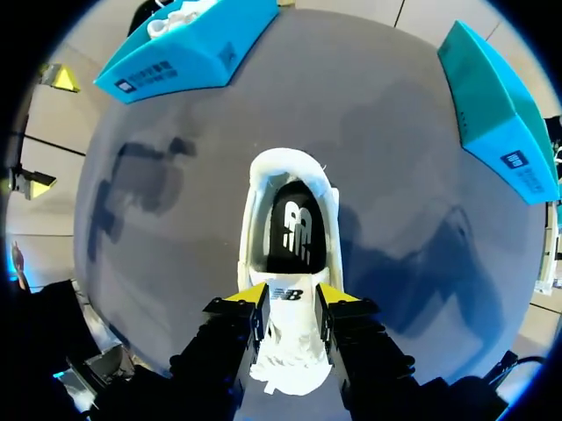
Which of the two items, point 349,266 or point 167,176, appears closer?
point 349,266

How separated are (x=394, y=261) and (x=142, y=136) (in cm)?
48.2

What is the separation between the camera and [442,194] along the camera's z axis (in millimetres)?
201

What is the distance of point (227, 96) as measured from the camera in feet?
0.770

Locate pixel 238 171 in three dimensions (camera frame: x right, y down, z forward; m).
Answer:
(-0.070, -0.057, 0.227)

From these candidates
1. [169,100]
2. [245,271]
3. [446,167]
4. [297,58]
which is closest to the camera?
[245,271]

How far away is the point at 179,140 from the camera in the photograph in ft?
0.784

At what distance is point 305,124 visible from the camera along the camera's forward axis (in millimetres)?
222

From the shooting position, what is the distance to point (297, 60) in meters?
0.228

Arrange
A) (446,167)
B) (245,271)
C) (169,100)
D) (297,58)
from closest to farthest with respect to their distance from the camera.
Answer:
(245,271)
(446,167)
(297,58)
(169,100)

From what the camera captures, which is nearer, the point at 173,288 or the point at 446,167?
the point at 446,167

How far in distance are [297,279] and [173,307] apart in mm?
240

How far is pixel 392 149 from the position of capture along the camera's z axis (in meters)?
0.210

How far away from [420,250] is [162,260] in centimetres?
37.9

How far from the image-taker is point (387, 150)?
211 millimetres

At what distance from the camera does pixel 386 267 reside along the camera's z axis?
8.11 inches

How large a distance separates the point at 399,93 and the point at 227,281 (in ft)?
1.253

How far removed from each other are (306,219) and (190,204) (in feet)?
0.547

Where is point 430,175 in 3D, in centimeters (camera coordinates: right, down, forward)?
(19.4, -5.6, 20.4)

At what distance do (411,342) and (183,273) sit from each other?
36.8cm

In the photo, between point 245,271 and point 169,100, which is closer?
point 245,271

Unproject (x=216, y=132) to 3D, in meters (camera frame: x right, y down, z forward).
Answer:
(-0.111, -0.122, 0.233)

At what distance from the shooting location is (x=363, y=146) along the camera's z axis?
0.214m
